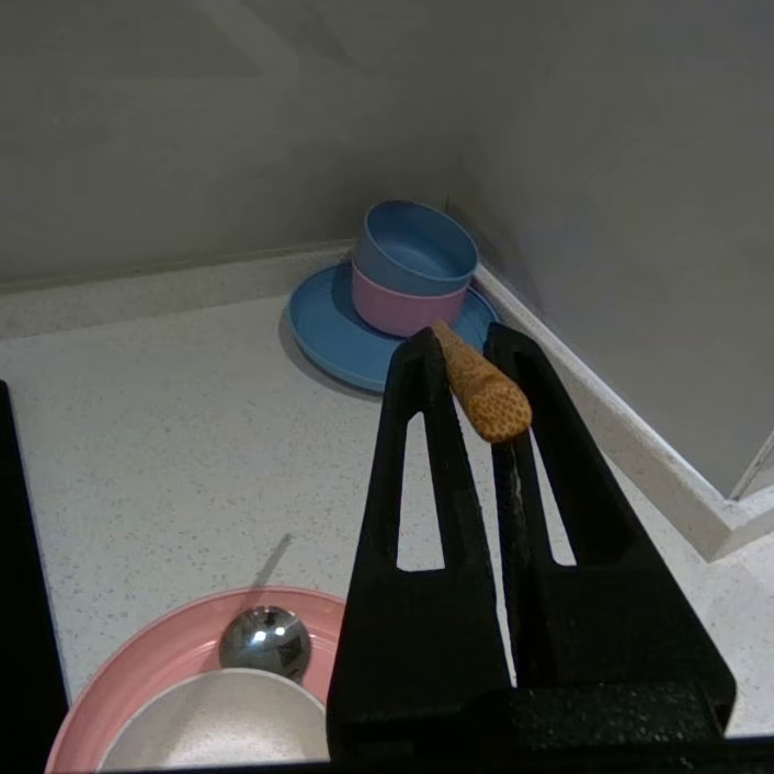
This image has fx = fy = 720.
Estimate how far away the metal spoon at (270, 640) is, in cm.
41.0
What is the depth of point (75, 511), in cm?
47.3
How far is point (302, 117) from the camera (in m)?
0.64
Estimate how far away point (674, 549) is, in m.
0.52
